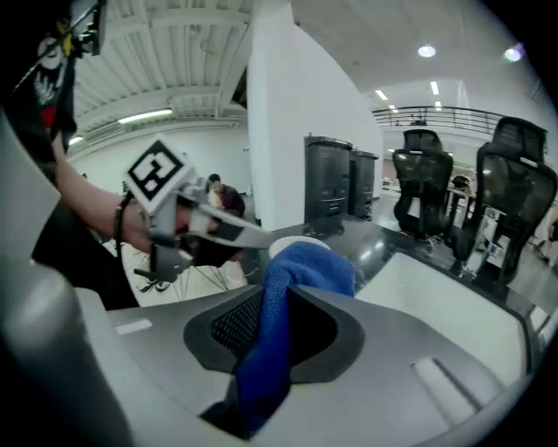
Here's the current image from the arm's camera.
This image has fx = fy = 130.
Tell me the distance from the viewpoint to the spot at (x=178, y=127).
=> 256.1 cm
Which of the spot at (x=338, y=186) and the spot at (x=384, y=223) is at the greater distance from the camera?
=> the spot at (x=384, y=223)
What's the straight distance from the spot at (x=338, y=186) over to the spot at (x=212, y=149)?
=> 368.9 cm
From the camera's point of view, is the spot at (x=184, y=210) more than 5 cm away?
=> yep
